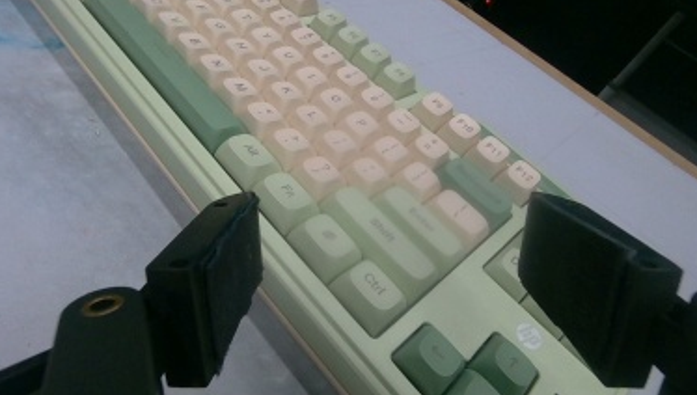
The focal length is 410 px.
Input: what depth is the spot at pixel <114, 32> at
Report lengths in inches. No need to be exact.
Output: 8 in
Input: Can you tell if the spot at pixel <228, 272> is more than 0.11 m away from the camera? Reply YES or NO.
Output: NO
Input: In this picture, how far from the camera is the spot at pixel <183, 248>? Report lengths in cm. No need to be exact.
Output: 7 cm
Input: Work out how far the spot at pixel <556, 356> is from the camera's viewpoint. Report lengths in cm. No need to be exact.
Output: 14 cm
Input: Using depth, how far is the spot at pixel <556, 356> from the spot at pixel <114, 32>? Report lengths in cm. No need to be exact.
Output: 23 cm
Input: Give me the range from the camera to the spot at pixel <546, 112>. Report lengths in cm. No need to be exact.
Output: 34 cm
